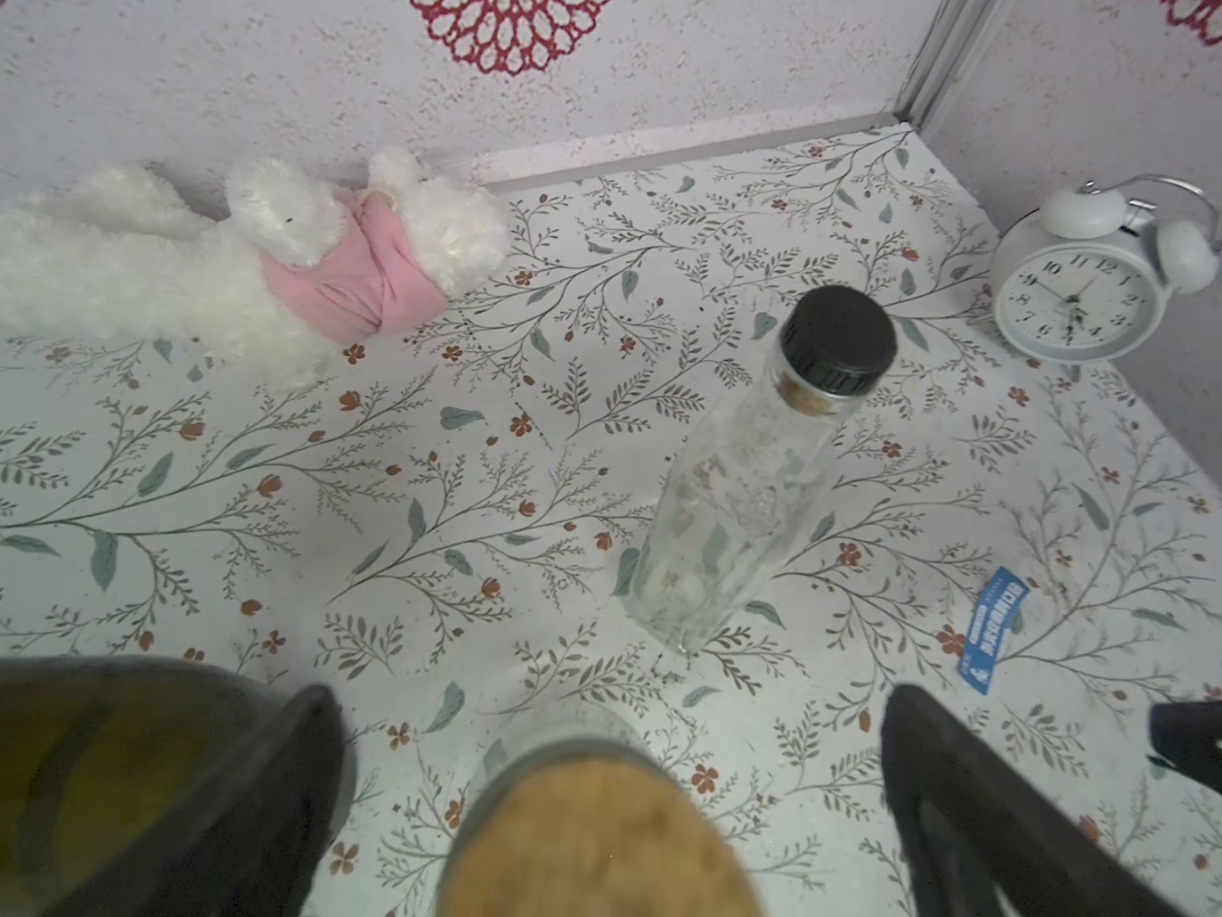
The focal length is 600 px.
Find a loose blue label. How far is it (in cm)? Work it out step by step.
Location: (993, 630)
Edges: (967, 683), (1012, 572)
Apparent size = sqrt((1012 - 967)^2 + (683 - 572)^2) = 120 px
Physical size ≈ 7.5 cm
Distance = focal length * physical size / apparent size = 600 * 7.5 / 120 = 37.5 cm
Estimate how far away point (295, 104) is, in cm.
48.2
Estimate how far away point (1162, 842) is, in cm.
32.8
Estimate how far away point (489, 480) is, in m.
0.409
